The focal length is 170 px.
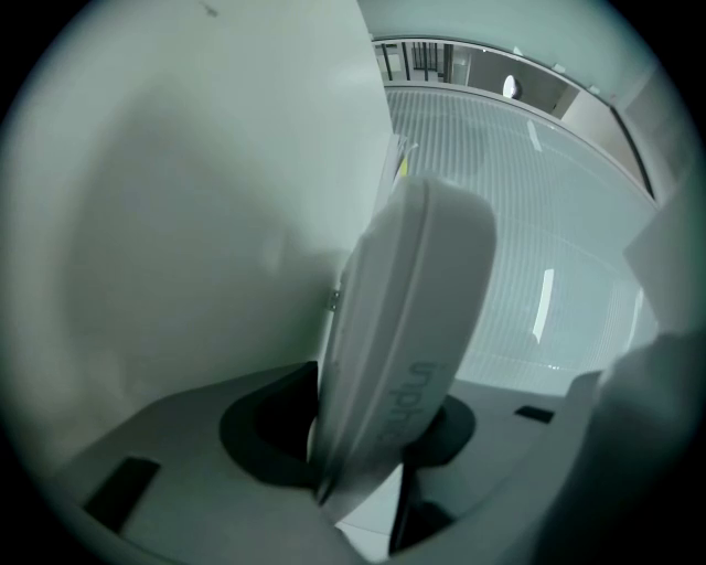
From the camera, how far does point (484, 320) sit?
33.8 centimetres

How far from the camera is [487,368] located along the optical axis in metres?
0.33

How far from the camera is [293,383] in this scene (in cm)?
6.5

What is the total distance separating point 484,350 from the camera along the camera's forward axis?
13.24 inches

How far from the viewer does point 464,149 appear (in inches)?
12.85

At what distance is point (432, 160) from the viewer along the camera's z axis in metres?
0.35

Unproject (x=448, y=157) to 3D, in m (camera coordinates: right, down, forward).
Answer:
(0.251, -0.331, 0.342)

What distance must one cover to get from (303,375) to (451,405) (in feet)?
0.22

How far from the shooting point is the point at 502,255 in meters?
0.32

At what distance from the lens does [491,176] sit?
312 millimetres

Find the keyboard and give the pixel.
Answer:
(412,321)

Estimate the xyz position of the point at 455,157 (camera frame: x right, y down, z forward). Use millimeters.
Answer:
(269, -331, 337)
